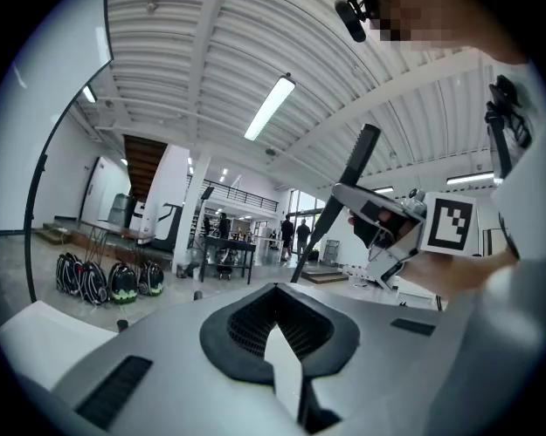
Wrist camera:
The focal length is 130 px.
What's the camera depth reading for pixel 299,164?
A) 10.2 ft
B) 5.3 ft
A

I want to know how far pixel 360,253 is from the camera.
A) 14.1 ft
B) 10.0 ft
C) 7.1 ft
A

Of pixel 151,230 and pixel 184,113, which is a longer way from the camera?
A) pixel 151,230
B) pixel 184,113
A

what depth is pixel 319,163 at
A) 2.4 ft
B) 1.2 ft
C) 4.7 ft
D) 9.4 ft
D

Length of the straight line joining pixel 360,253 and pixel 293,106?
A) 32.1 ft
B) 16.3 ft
B

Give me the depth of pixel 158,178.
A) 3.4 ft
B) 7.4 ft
B

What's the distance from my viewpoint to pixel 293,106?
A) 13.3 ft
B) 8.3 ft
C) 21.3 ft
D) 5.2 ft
D

